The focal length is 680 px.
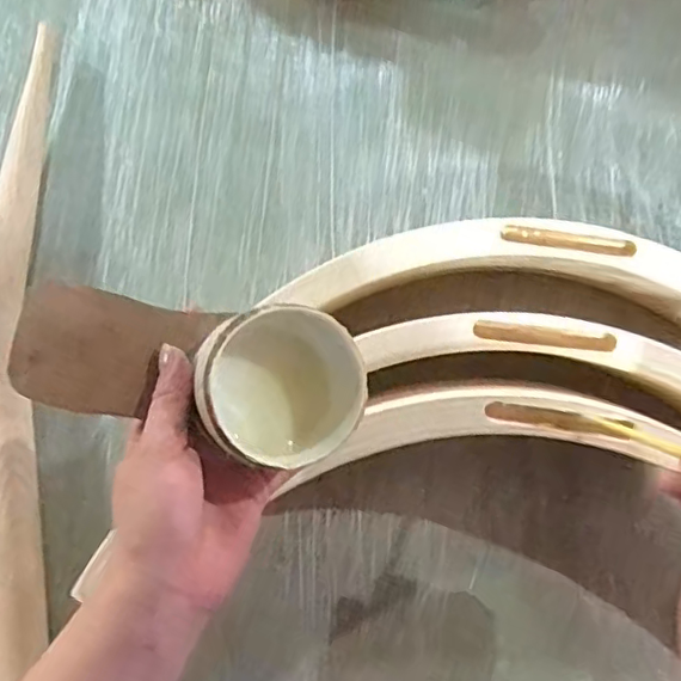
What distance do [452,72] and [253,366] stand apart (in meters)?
0.387

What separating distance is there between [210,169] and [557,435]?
1.175ft

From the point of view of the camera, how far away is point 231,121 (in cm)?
59.3

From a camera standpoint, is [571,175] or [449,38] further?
[449,38]

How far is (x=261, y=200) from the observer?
1.856 ft

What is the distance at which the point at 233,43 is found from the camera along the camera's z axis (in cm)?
61.8

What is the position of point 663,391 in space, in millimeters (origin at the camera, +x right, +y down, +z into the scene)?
(199, 31, 417)

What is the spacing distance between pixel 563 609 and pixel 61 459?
0.362 meters

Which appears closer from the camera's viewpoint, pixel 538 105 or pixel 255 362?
pixel 255 362

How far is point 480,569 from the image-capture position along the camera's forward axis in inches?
18.07

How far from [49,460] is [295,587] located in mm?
195

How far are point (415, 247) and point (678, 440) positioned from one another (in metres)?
0.196

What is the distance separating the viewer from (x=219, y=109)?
594mm

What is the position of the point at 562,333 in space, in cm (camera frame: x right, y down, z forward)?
(14.1, -0.4, 43.1)

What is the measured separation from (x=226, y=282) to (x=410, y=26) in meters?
0.300

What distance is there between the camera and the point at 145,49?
0.620 m

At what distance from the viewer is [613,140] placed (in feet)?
1.869

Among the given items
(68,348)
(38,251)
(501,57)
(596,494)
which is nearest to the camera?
(68,348)

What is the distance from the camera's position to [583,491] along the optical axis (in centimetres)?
48.1

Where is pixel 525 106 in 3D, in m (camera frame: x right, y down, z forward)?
(0.161, -0.203, 0.589)

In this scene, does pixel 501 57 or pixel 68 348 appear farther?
pixel 501 57

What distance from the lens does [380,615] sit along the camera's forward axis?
17.90 inches

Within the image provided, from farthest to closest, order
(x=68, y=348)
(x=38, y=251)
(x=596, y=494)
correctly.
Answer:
(x=38, y=251), (x=596, y=494), (x=68, y=348)
